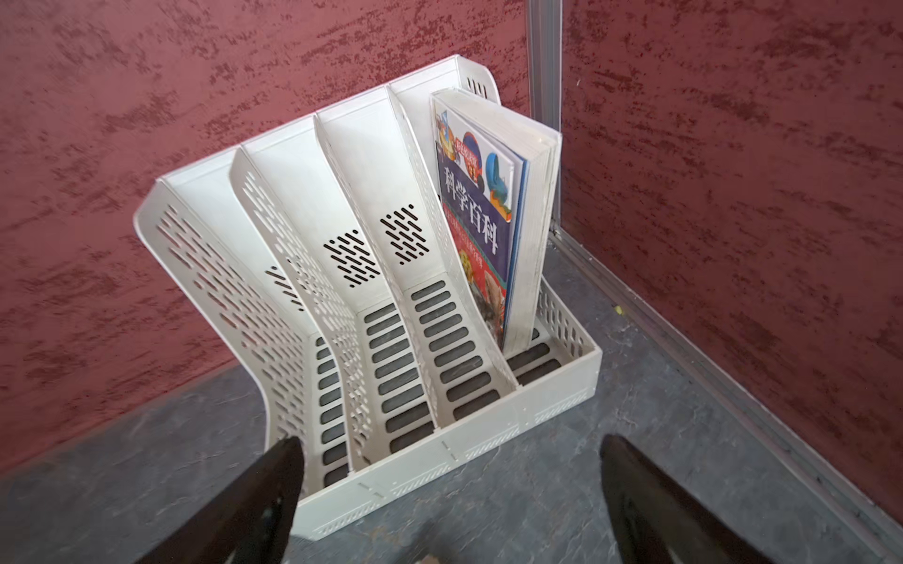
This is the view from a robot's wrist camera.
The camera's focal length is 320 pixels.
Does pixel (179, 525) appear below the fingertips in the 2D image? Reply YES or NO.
YES
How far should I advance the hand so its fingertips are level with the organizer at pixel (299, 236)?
11.6 inches
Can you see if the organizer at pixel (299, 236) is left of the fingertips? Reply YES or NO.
YES
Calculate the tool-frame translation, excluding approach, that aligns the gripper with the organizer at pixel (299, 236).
left by 7.0 inches and down by 1.6 inches
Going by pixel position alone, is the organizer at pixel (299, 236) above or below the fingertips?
above
